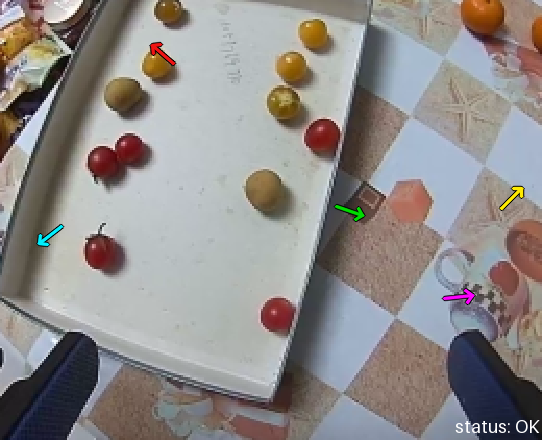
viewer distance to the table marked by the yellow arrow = 270 mm
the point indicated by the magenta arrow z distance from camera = 260 mm
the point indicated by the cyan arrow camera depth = 283 mm
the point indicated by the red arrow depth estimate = 305 mm
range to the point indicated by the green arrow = 276 mm
